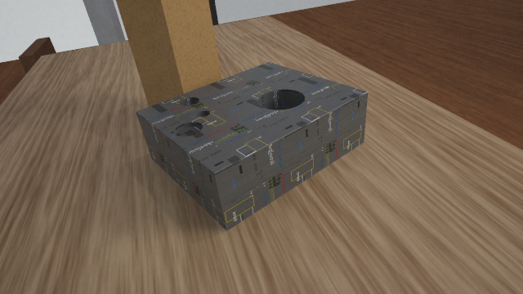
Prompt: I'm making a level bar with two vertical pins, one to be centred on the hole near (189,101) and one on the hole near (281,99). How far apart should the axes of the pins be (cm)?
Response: 8.6

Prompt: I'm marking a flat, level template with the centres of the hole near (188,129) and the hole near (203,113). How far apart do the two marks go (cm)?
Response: 2.7

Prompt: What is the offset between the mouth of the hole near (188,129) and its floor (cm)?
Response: 0.4

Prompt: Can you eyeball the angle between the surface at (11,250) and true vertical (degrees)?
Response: 90

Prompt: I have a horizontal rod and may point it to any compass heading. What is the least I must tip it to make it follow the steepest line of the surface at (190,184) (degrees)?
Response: 90

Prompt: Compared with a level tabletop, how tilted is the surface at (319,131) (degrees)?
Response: 90

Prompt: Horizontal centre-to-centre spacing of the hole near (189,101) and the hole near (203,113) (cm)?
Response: 3.3

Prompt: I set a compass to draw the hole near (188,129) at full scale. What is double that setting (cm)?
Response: 2.3

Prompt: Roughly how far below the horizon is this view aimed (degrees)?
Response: 33

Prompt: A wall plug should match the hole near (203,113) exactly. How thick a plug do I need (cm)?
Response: 1.2

